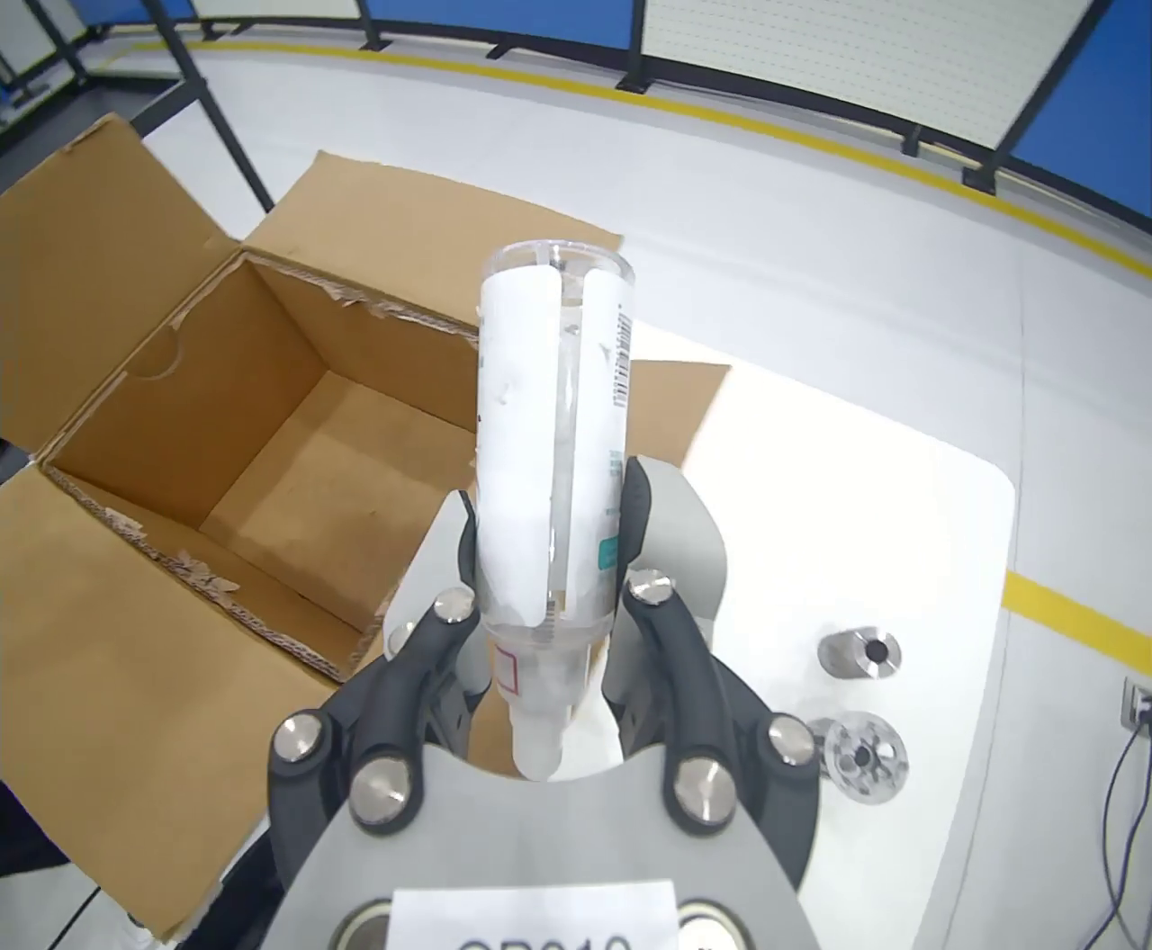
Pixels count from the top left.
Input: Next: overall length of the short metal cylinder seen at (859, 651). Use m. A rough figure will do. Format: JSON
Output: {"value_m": 0.06}
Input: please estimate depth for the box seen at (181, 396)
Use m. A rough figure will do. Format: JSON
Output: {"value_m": 0.37}
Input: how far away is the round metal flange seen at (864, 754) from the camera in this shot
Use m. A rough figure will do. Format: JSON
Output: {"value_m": 0.29}
